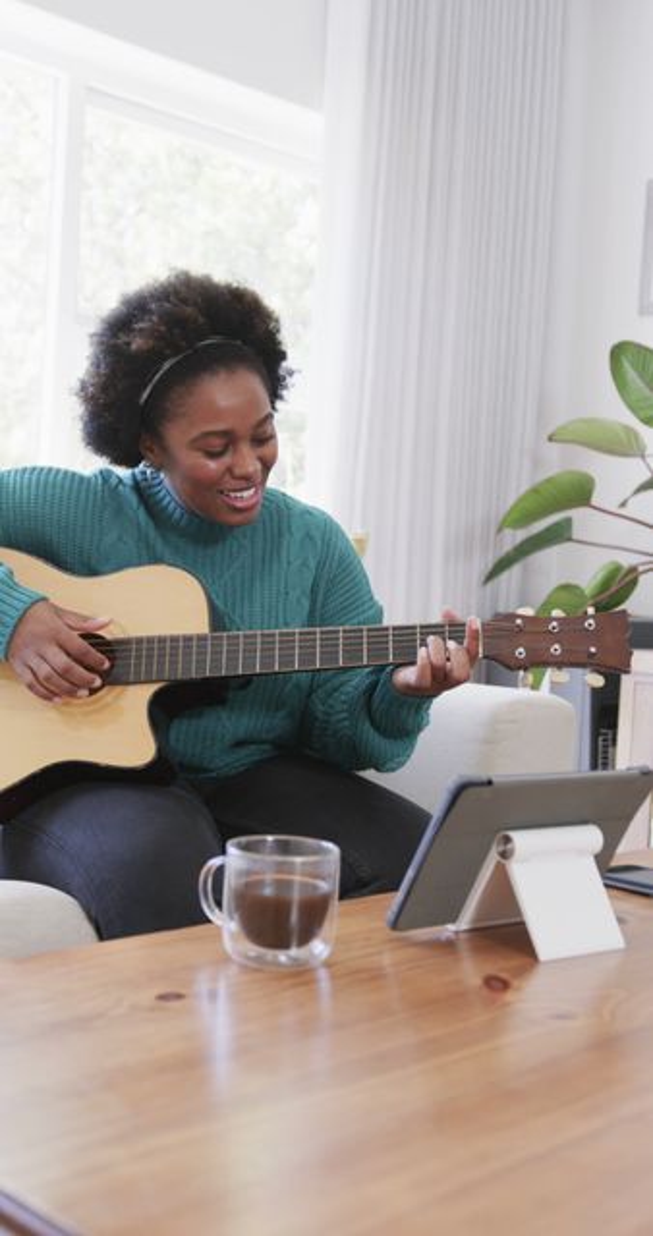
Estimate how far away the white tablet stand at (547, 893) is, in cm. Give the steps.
Edges: (449, 929), (621, 929)
True size ≈ 13.7 cm
Size in pixels = 621 - 449 = 172 px
Focal length ≈ 1530 px
Depth = focal length × true size / size in pixels = 1530 × 13.7 / 172 = 121.9 cm
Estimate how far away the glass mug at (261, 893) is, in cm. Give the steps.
Edges: (199, 899), (339, 899)
True size ≈ 10.0 cm
Size in pixels = 339 - 199 = 140 px
Depth = focal length × true size / size in pixels = 1530 × 10.0 / 140 = 109.3 cm
